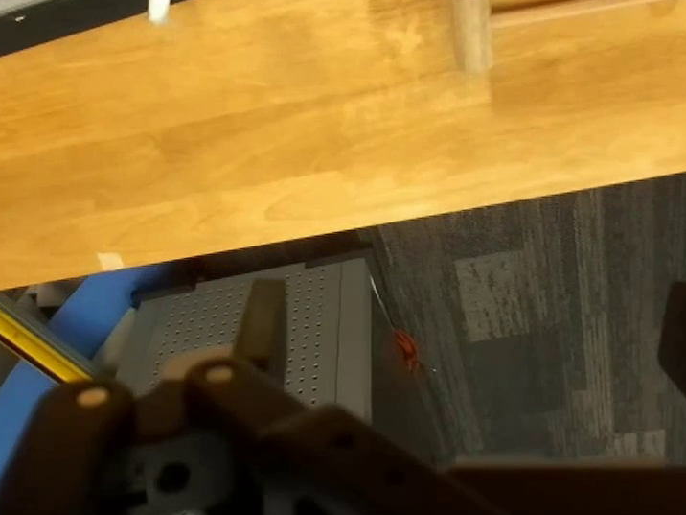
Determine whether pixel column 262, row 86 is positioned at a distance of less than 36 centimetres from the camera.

No.

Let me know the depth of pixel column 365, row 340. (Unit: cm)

138.4

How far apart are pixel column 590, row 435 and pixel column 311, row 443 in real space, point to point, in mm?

2299

